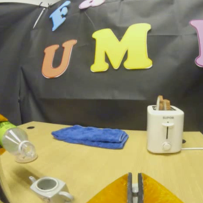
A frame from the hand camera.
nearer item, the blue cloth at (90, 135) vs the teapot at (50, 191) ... The teapot
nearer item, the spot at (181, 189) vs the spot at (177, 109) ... The spot at (181, 189)
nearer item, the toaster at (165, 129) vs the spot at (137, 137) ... The toaster at (165, 129)
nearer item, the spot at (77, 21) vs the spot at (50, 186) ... The spot at (50, 186)
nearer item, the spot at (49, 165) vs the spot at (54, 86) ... The spot at (49, 165)
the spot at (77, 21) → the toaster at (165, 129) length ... 102.4 centimetres
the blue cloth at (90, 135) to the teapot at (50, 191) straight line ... 42.7 centimetres
